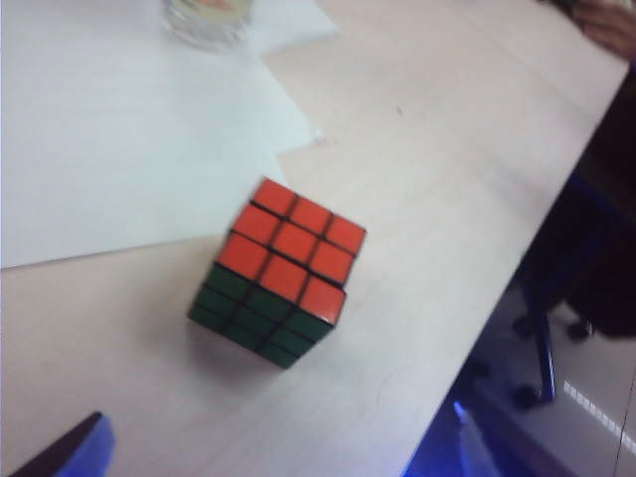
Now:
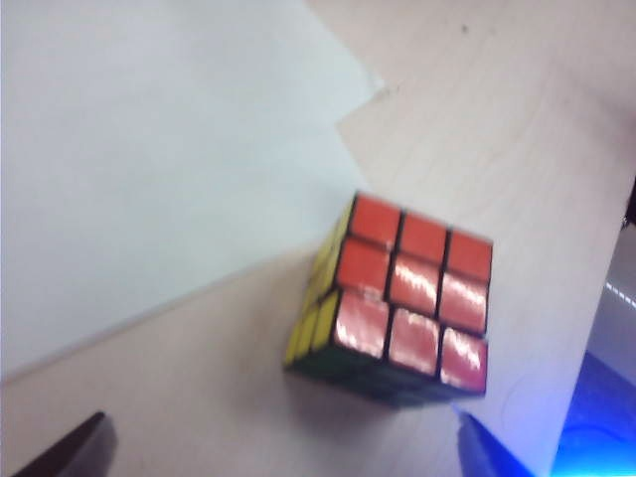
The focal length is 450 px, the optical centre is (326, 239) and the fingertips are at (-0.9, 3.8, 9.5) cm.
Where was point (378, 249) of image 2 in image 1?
[272, 215]
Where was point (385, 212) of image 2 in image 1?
[283, 193]
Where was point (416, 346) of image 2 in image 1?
[285, 280]
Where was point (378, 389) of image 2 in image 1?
[259, 335]
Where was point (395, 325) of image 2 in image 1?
[270, 264]
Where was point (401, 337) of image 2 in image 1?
[274, 272]
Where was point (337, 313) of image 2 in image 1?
[226, 246]
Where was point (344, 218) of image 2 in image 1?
[253, 193]
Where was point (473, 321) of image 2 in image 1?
[335, 275]
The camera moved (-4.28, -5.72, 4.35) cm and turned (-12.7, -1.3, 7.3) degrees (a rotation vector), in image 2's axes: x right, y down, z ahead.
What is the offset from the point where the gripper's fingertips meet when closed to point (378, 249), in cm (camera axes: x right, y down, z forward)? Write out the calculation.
In image 1: (272, 215)
Lens distortion: small
Without the rotation = (272, 215) rotated by (12.7, 1.3, -7.3) degrees = (271, 119)
Parallax in y = 119 - 249 = -130 px
Pixels from centre = 119 - 239 = -120 px
Depth = (focal length * move down - pixels from centre * move ahead) / parallax = (450 * (-5.72) - (-120) * 4.35) / (-130) = (-2574 - (-522)) / (-130) = -2052 / (-130) = 15.8 cm
Right of the camera = (x - centre x) * depth / focal length = (378 - 326) * 15.8 / 450 = 1.8 cm
Down from the camera = (y - centre y) * depth / focal length = (249 - 239) * 15.8 / 450 = 0.4 cm
Offset = (right, down, depth) - fingertips = (1.8, 0.4, 15.8) - (-0.9, 3.8, 9.5) = (2.7, -3.4, 6.3) cm
Would closing now pinch that exact spot? no
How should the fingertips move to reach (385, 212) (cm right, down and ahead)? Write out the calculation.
In image 1: (283, 193)
Lens distortion: small
Without the rotation = (283, 193) rotated by (12.7, 1.3, -7.3) degrees = (279, 94)
Parallax in y = 94 - 212 = -118 px
Pixels from centre = 94 - 239 = -145 px
Depth = (focal length * move down - pixels from centre * move ahead) / parallax = (450 * (-5.72) - (-145) * 4.35) / (-118) = (-2574 - (-630.75)) / (-118) = -1943.25 / (-118) = 16.5 cm
Right of the camera = (x - centre x) * depth / focal length = (385 - 326) * 16.5 / 450 = 2.2 cm
Down from the camera = (y - centre y) * depth / focal length = (212 - 239) * 16.5 / 450 = -1.0 cm
Offset = (right, down, depth) - fingertips = (2.2, -1.0, 16.5) - (-0.9, 3.8, 9.5) = (3.1, -4.8, 7.0) cm
Would closing now pinch that exact spot? no
